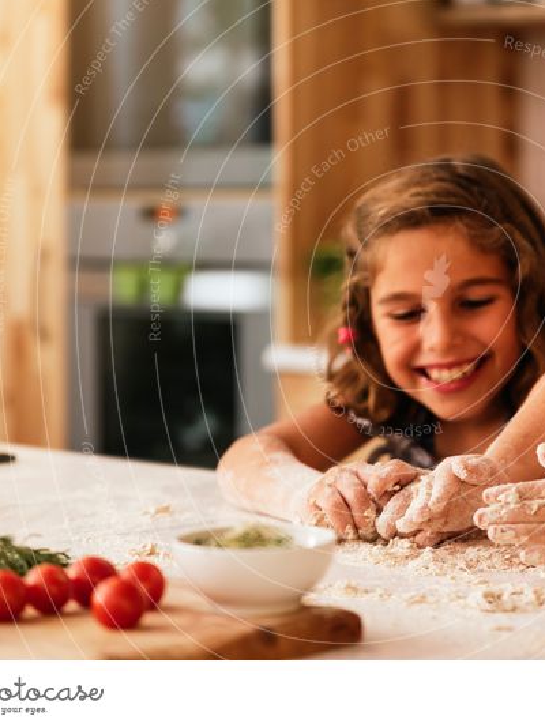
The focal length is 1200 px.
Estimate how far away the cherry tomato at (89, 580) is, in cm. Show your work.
Edge pixels: (107, 559), (73, 599)
True span ≈ 2.7 cm
Span in pixels = sqrt((107 - 73)^2 + (599 - 559)^2) = 52 px
Depth = focal length * true span / span in pixels = 1200 * 2.7 / 52 = 62.3 cm
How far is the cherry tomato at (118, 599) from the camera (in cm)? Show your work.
Edge pixels: (89, 607), (147, 607)
True span ≈ 2.9 cm
Span in pixels = 147 - 89 = 58 px
Depth = focal length * true span / span in pixels = 1200 * 2.9 / 58 = 60.0 cm
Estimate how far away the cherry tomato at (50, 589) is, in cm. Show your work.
Edge pixels: (47, 563), (47, 615)
True span ≈ 2.7 cm
Span in pixels = 615 - 563 = 52 px
Depth = focal length * true span / span in pixels = 1200 * 2.7 / 52 = 62.3 cm
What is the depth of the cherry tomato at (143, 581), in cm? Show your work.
Edge pixels: (127, 563), (161, 601)
True span ≈ 2.6 cm
Span in pixels = sqrt((161 - 127)^2 + (601 - 563)^2) = 51 px
Depth = focal length * true span / span in pixels = 1200 * 2.6 / 51 = 61.2 cm
